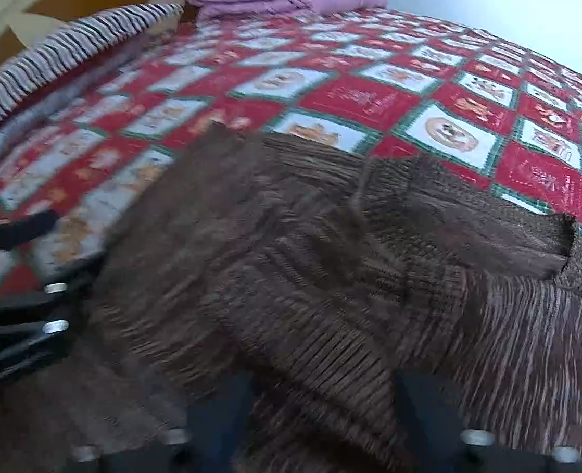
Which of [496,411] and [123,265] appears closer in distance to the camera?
[496,411]

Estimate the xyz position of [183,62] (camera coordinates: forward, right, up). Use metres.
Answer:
(0.494, -0.197, 0.319)

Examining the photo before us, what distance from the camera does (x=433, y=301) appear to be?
136 mm

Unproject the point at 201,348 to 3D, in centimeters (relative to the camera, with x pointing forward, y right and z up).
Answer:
(13.6, -4.2, -5.0)

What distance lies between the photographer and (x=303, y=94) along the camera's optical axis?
12.28 inches

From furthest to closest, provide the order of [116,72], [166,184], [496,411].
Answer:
[116,72]
[166,184]
[496,411]

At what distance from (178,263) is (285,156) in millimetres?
112

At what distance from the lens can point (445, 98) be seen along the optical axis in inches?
12.16

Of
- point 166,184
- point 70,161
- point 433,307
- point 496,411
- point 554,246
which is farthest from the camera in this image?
point 70,161

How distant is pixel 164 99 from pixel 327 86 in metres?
0.214

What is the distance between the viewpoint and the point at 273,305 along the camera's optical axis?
148 millimetres

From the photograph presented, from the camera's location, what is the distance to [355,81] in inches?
12.94

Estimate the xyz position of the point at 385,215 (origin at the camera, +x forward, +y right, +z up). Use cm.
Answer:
(18.8, 5.7, 1.4)

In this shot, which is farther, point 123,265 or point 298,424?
point 123,265

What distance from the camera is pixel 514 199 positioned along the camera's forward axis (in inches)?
7.92

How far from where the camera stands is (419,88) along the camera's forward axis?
1.048ft

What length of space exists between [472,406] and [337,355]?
2.53 inches

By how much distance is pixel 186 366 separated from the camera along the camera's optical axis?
131 millimetres

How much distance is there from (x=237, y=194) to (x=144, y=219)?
64 millimetres

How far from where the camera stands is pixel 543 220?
0.180 metres

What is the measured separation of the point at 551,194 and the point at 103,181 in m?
0.392

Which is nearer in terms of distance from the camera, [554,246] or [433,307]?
[433,307]

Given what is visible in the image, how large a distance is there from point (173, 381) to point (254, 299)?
2.17 inches
